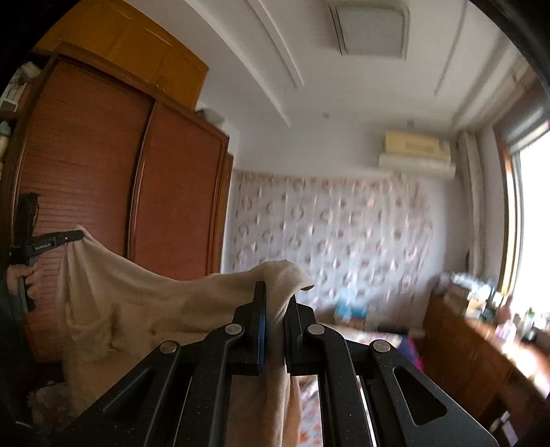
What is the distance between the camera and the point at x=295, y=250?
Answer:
2.26 m
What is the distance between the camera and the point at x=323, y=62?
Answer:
1.20 m
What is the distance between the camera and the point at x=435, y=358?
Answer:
1.20 m
